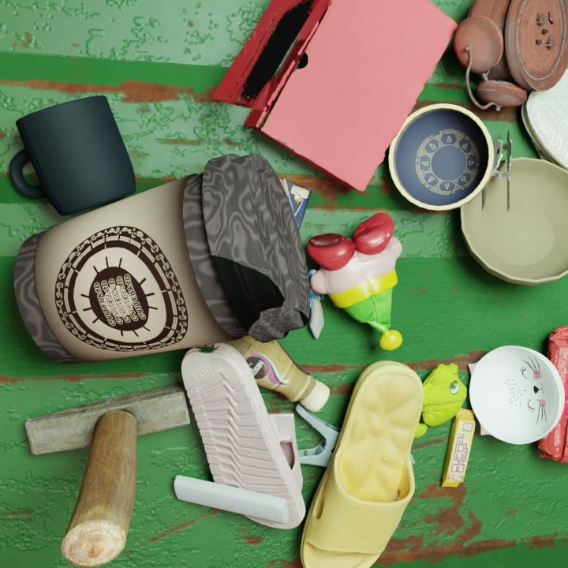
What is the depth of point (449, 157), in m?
0.766
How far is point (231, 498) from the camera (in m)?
0.770
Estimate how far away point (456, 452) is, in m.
0.871
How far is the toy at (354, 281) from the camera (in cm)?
78.6
